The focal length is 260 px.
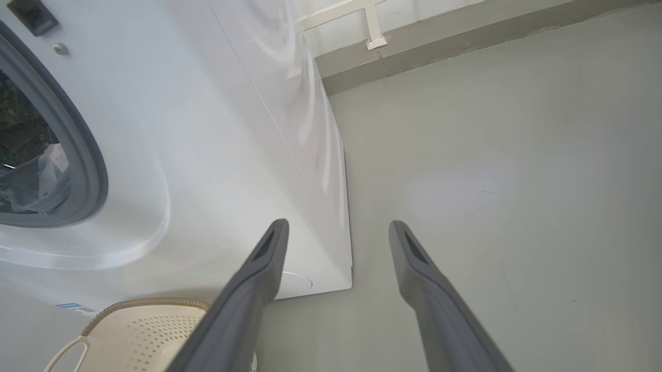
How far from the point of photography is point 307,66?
449mm

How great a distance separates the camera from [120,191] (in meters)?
0.27

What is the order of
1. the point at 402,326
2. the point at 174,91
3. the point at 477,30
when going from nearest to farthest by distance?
the point at 174,91 < the point at 402,326 < the point at 477,30

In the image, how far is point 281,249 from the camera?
9.1cm

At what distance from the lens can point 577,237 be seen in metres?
0.36

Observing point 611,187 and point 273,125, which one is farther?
point 611,187

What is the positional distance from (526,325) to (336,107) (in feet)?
2.42

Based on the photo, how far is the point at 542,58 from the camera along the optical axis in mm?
675

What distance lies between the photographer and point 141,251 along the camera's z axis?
32.2cm

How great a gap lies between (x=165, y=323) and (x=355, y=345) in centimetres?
31.7

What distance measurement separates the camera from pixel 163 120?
0.615 ft

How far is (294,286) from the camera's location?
38.8 centimetres

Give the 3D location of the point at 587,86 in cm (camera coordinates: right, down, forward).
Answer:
(58.1, -22.6, 55.1)

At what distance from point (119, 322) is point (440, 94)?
876 millimetres

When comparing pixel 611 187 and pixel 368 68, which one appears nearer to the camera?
pixel 611 187

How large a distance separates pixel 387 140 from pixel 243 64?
1.643ft

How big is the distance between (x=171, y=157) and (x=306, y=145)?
0.16 m

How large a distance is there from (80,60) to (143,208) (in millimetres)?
163

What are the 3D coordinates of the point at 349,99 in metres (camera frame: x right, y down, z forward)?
(0.065, -0.294, 0.870)

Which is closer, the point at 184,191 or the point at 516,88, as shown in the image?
the point at 184,191

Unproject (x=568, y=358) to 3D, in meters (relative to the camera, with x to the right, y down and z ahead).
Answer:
(0.276, 0.200, 0.280)

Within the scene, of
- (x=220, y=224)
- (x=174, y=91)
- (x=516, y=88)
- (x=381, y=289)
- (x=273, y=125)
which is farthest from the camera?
(x=516, y=88)

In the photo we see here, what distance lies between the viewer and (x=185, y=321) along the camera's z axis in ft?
1.32
